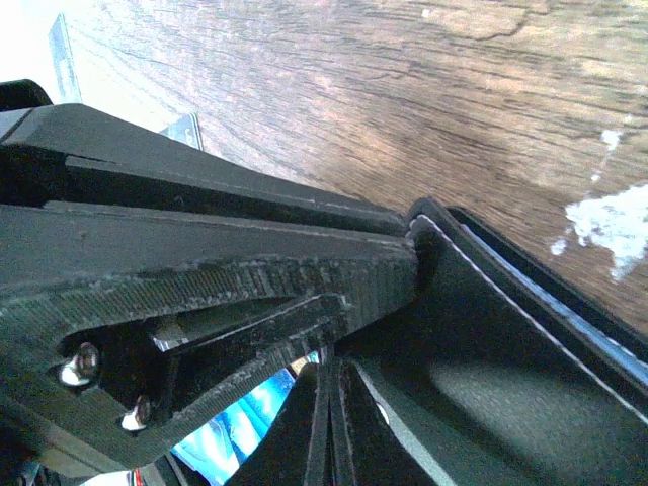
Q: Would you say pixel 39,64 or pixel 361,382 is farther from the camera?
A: pixel 39,64
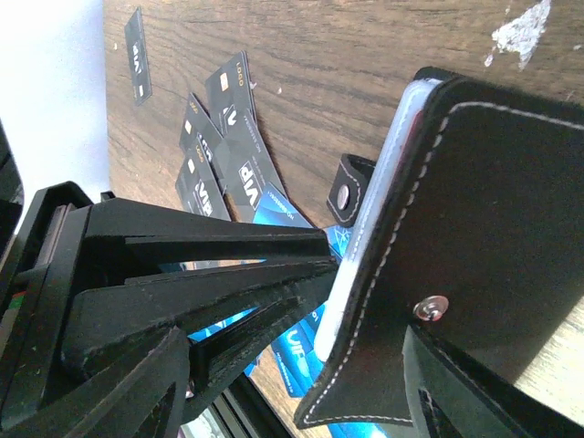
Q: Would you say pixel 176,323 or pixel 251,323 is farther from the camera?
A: pixel 251,323
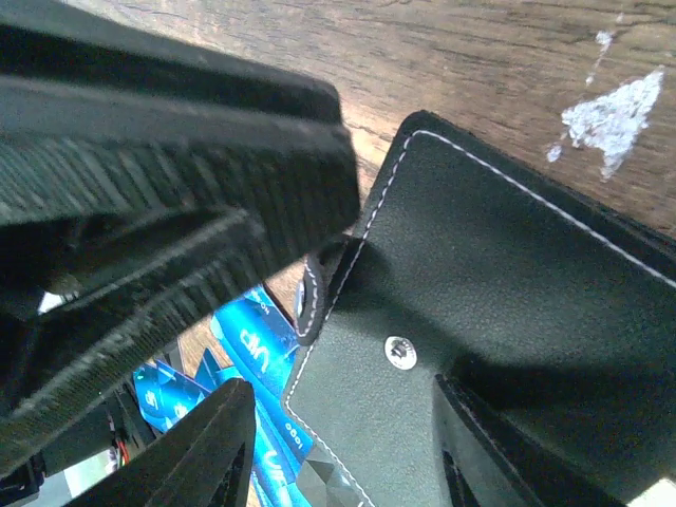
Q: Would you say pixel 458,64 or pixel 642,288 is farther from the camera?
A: pixel 458,64
